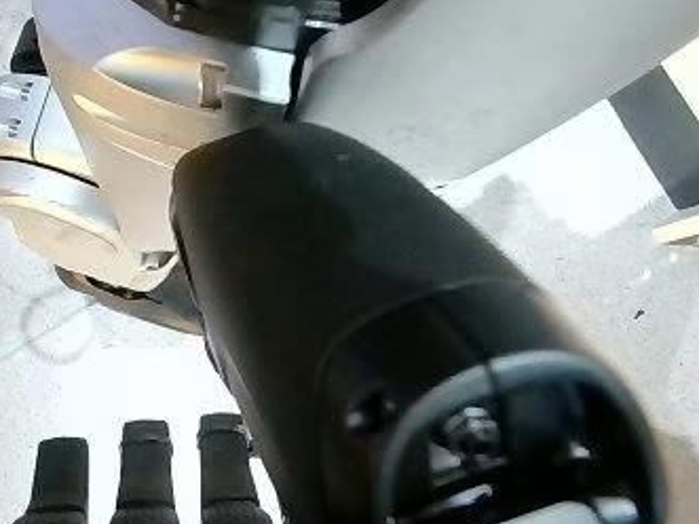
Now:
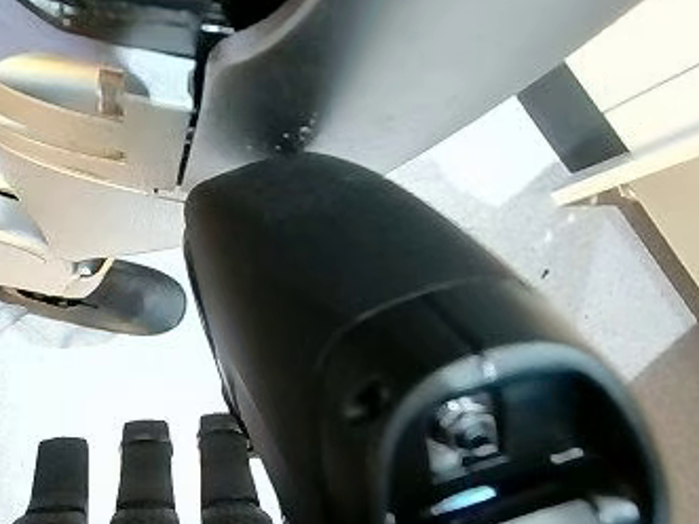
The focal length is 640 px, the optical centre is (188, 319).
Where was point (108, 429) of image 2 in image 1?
hidden
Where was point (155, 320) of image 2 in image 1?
hidden
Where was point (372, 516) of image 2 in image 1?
on the gripper
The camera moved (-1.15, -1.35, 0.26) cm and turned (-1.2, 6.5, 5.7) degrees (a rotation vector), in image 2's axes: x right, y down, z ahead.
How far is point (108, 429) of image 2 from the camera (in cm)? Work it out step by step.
Match in image 1: hidden, so can't triangulate
Depth ≈ 74.2 cm
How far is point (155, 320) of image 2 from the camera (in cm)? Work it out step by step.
Match in image 1: hidden, so can't triangulate
Depth ≈ 72.4 cm
